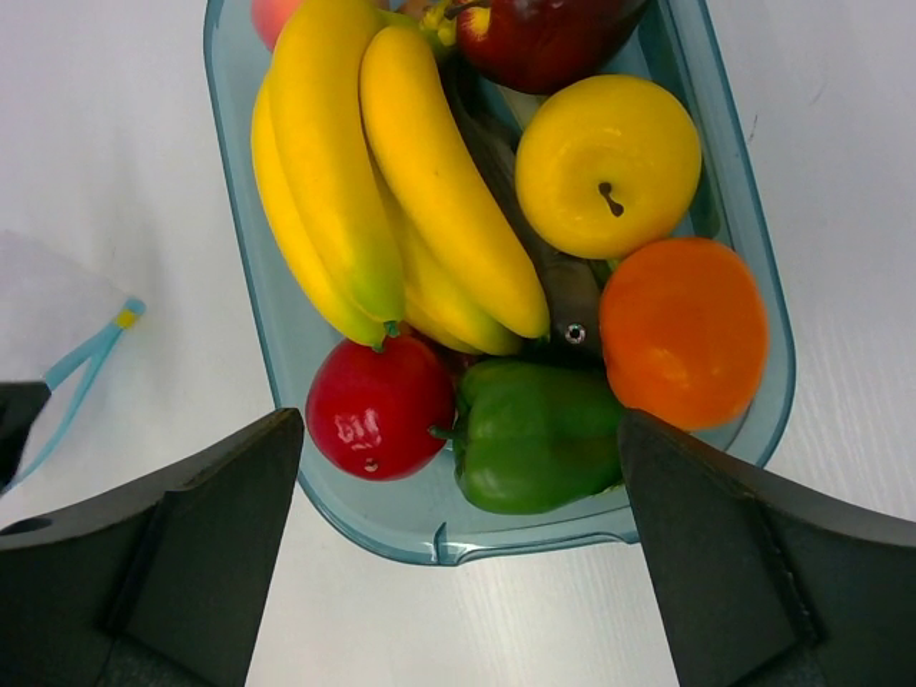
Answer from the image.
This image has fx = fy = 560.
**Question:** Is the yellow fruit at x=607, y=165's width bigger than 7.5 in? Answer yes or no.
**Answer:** no

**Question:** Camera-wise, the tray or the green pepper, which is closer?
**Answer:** the green pepper

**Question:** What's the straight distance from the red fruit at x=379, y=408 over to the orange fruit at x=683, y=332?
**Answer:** about 5.5 in

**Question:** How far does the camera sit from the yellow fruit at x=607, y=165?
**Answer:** about 8.8 in

